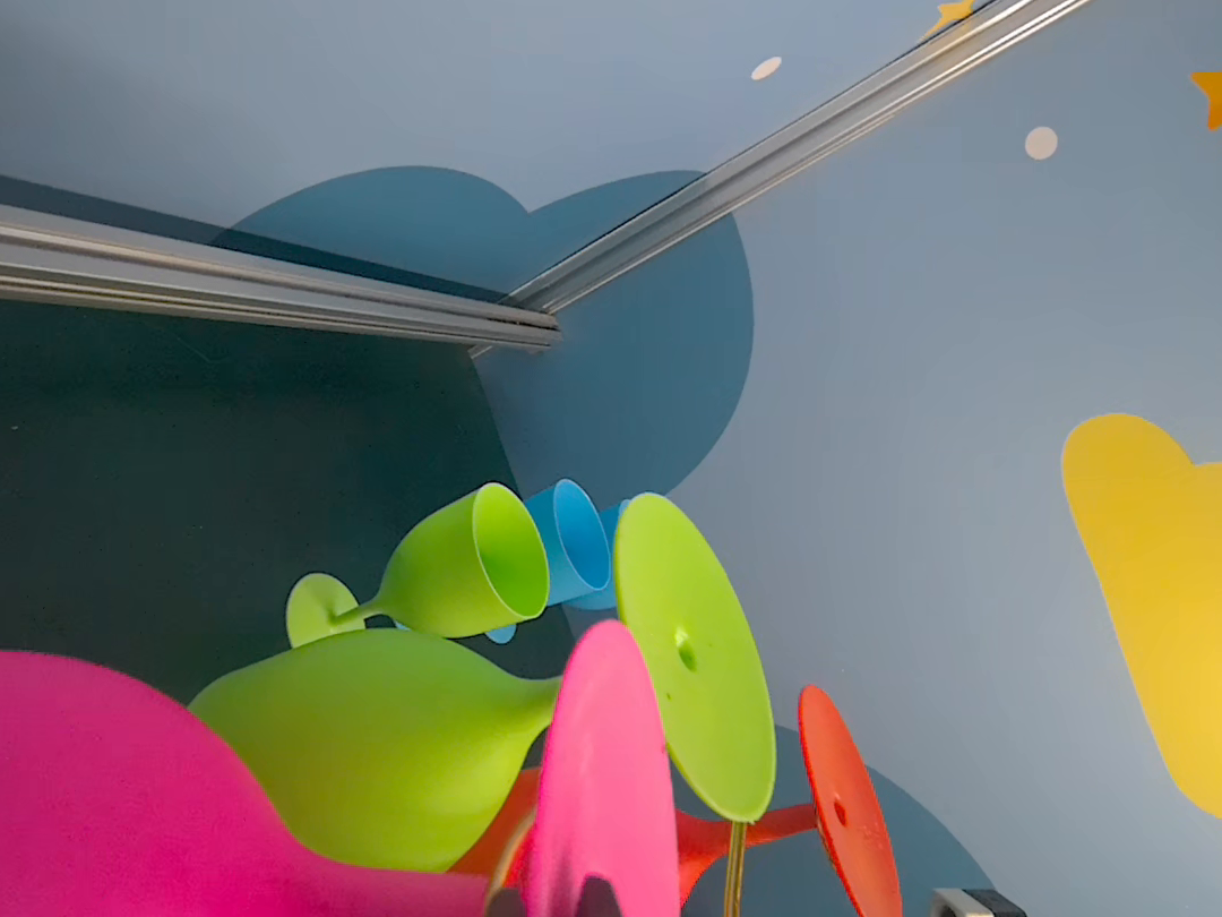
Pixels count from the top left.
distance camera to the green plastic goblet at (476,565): 442 mm
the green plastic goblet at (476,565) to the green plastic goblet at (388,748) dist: 247 mm
